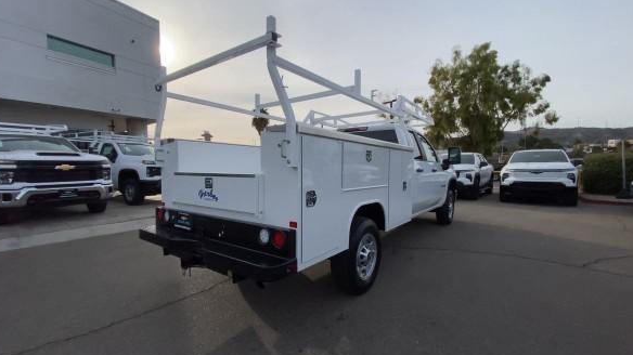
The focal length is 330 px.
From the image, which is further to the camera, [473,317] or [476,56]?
[476,56]

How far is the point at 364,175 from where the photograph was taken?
3.57 meters

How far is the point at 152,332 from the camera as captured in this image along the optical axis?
284 centimetres

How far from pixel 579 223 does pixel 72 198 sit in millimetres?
11135

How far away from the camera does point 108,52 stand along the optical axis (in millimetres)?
23639

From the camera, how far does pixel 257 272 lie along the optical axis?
2.52 metres

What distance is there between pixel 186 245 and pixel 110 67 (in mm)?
26189

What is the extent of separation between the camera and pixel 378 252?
3845mm

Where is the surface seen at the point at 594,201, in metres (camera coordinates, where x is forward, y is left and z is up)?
(10.88, -9.16, -0.80)

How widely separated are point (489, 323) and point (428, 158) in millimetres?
3477

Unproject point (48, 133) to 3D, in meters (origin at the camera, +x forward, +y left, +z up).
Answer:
(8.49, 6.97, 1.14)

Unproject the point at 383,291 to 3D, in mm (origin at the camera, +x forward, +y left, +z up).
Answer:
(3715, -752, -1288)

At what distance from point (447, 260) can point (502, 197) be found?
7.42 metres

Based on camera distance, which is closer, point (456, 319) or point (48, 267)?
point (456, 319)

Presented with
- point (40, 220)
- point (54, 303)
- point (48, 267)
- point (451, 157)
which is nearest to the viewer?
point (54, 303)

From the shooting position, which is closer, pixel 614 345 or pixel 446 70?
pixel 614 345

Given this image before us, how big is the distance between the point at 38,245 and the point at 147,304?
3588 mm

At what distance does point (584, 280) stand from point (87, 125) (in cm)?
2840

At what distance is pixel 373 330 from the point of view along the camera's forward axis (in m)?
2.89

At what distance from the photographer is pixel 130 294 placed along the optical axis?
3.60 m

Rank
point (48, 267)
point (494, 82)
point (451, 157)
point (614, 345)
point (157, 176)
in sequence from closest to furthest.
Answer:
point (614, 345) < point (48, 267) < point (451, 157) < point (157, 176) < point (494, 82)

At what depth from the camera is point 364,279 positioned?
12.0 feet

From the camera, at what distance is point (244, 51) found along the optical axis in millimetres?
2858
